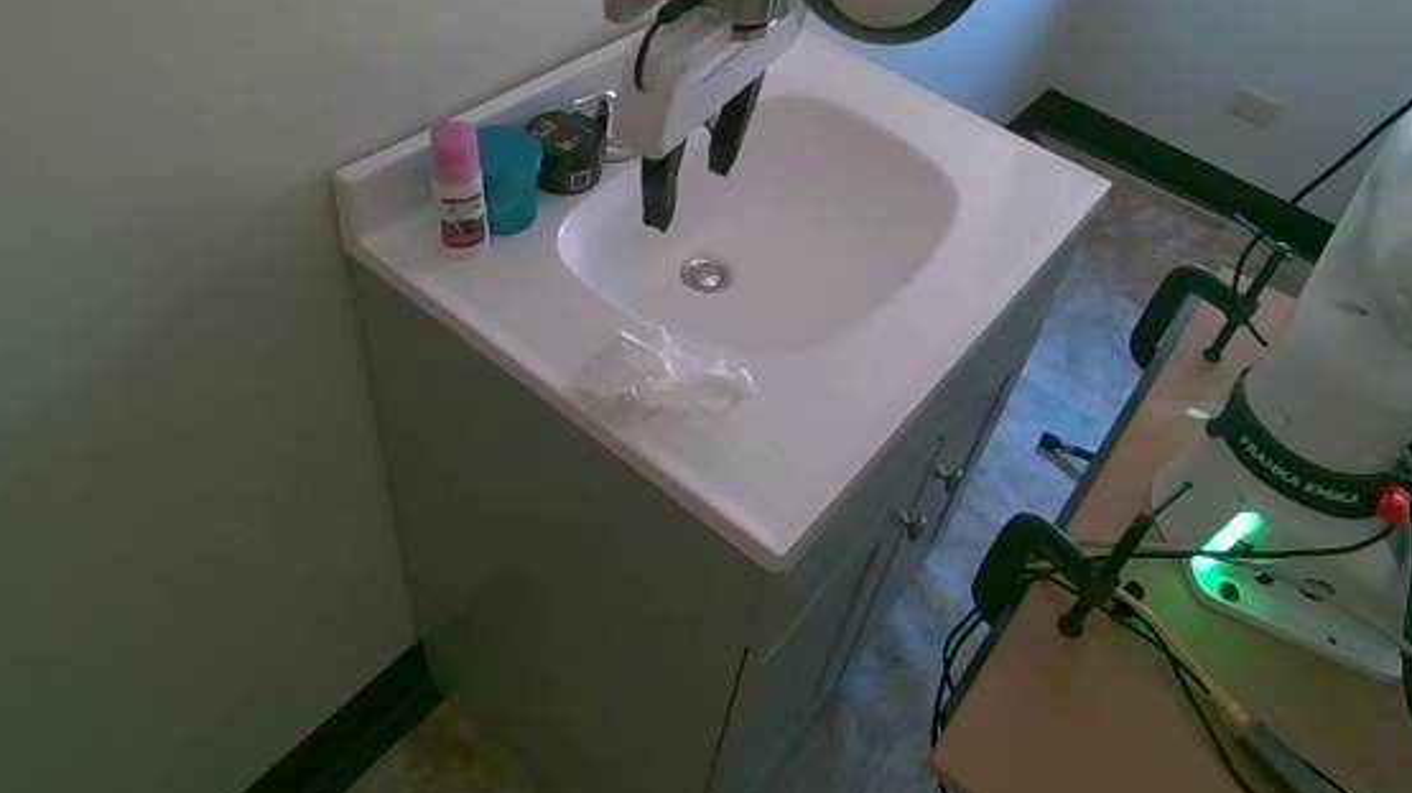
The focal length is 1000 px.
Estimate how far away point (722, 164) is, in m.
0.772
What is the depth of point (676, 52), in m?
0.579
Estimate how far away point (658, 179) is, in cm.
67.8
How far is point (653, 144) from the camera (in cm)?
60.5
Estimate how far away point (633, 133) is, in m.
0.605
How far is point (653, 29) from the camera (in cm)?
56.5
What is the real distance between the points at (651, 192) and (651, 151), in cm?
8.7
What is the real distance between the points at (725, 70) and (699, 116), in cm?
3.4
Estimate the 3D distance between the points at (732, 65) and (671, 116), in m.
0.074
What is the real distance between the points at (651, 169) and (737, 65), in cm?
9.0
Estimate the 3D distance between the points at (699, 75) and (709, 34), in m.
0.029
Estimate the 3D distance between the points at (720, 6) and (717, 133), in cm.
17.1
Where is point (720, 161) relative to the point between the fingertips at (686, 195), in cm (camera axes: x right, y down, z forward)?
2.4, -2.7, 2.0
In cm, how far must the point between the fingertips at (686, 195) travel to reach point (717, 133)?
5.2
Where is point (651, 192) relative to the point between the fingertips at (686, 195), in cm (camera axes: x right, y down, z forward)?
-2.1, 0.3, -6.0
